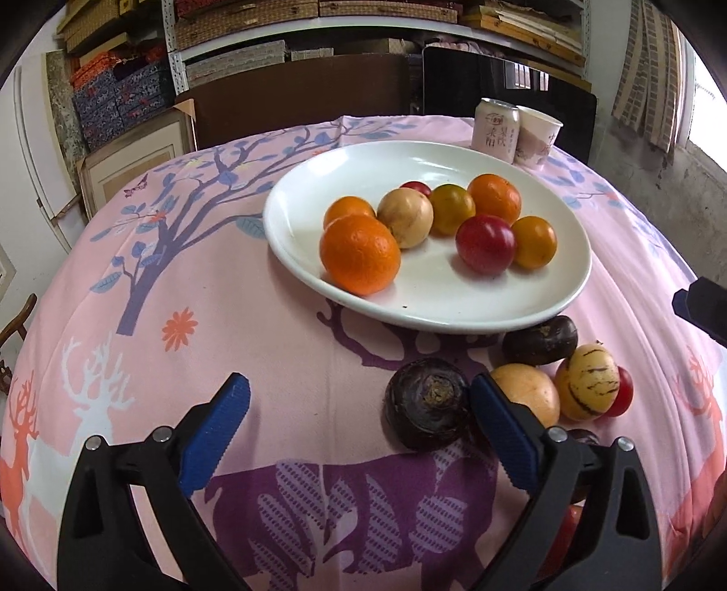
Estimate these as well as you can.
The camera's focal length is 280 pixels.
- Between the drink can and the point at (524, 446), which is further from where the shot was taken? (Use 'null' if it's out of view.)
- the drink can
- distance from camera to the point at (522, 163)?
- 321 mm
- Point to the striped pale fruit. (Use 'null' if it's out of view.)
- (589, 382)
- Any dark purple round fruit in view? (yes/no)
- yes
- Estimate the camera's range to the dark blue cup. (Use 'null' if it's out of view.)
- null
- Point to the paper cup. (Use 'null' if it's out of view.)
- (539, 137)
